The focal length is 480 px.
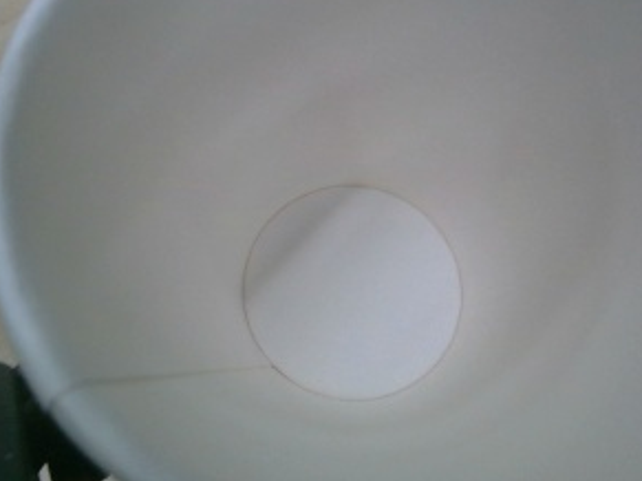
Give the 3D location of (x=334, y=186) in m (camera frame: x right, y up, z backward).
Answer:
(0.004, 0.015, -0.135)

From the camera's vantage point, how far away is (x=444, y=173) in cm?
11.9

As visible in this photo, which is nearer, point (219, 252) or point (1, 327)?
point (219, 252)

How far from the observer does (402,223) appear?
0.132 meters

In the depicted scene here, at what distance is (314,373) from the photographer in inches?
4.56

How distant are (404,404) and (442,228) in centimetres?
4.9

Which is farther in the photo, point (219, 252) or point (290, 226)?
point (290, 226)

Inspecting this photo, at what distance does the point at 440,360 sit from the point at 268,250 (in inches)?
2.02

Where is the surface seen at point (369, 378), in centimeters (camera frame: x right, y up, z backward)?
(1.2, -3.3, -11.6)

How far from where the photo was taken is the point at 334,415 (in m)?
0.099

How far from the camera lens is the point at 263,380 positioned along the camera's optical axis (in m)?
0.099

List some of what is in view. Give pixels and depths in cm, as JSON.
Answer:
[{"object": "cup", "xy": [354, 290], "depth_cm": 12.5}]

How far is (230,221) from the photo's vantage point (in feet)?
0.368

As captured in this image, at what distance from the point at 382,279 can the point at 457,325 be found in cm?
2.2

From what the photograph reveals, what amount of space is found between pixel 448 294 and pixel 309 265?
0.037 metres

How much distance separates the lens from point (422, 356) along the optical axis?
11.8 cm

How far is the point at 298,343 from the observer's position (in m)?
0.119
